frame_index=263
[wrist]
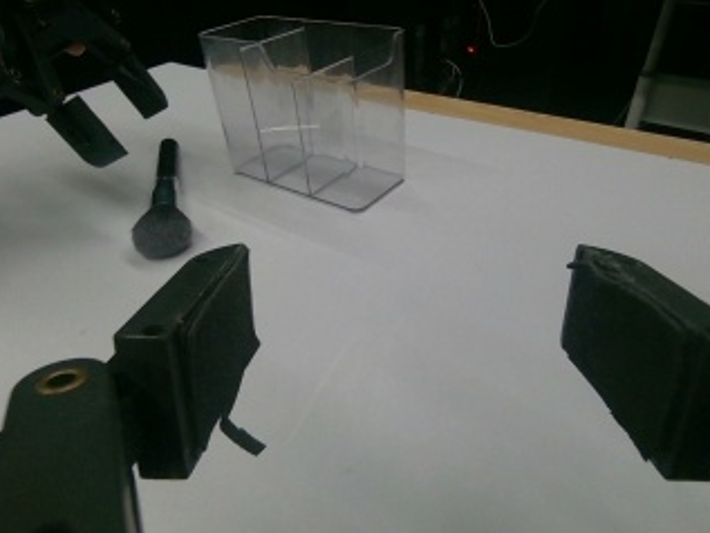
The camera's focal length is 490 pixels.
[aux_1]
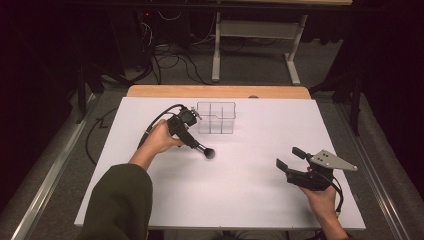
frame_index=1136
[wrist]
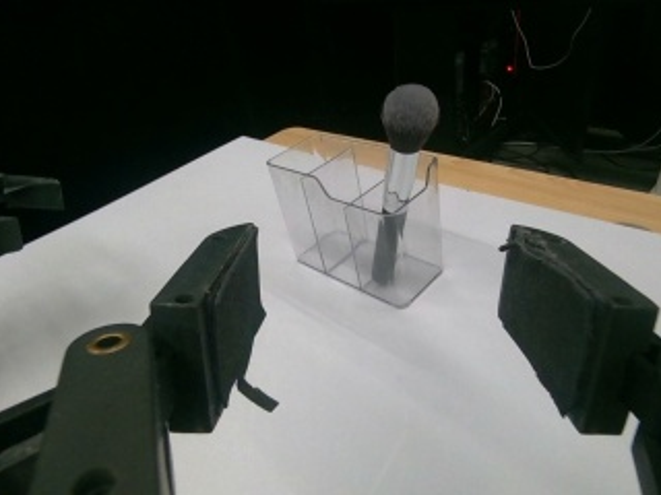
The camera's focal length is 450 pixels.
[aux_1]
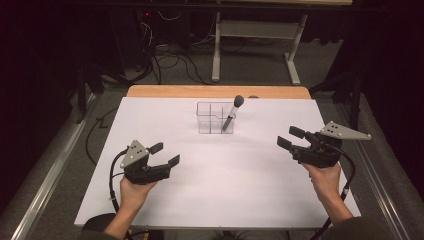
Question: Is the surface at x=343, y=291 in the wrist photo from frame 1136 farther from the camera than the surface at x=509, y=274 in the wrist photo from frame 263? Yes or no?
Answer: yes

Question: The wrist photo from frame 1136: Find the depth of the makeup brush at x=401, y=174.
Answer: 28.4 centimeters

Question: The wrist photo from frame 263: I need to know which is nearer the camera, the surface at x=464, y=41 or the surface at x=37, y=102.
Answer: the surface at x=37, y=102

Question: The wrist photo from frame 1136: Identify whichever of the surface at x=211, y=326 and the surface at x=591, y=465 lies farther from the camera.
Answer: the surface at x=591, y=465

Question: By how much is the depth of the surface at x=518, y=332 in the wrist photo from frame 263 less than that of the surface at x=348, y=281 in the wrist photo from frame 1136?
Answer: 14.5 centimeters

